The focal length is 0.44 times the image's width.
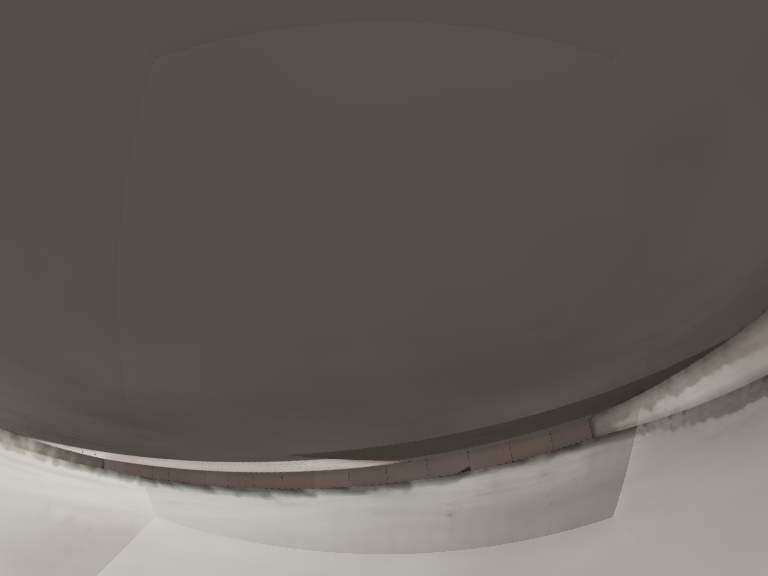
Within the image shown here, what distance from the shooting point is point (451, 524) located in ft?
1.085

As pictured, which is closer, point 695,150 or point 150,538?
point 695,150

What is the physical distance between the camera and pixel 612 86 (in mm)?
66

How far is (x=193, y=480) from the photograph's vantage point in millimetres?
2657

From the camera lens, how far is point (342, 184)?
91 millimetres

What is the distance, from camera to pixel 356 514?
0.546m

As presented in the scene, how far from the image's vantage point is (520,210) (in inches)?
4.26

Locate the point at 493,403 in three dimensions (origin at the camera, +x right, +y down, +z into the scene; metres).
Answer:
(0.154, 0.162, 0.441)

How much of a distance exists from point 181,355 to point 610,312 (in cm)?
29.1

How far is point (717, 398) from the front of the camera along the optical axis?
64.6 cm

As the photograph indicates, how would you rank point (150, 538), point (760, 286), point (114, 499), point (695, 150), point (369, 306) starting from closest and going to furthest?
point (695, 150) → point (369, 306) → point (150, 538) → point (760, 286) → point (114, 499)

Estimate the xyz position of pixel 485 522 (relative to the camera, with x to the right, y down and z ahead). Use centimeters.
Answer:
(11.2, 26.0, 30.1)

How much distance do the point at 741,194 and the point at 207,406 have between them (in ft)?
1.478

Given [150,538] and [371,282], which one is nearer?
[371,282]

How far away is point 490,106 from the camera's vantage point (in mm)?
73

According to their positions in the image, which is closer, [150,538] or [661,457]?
[150,538]

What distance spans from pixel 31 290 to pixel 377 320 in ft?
0.607

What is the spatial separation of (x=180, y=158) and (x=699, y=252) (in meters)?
0.267

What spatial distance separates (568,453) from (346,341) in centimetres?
141.3

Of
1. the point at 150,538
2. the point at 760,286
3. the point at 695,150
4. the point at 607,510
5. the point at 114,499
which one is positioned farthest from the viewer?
the point at 114,499

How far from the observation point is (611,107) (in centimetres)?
7.2

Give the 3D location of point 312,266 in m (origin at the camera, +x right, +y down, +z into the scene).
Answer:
(-0.026, -0.008, 0.122)

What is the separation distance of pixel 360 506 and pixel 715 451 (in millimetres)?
733
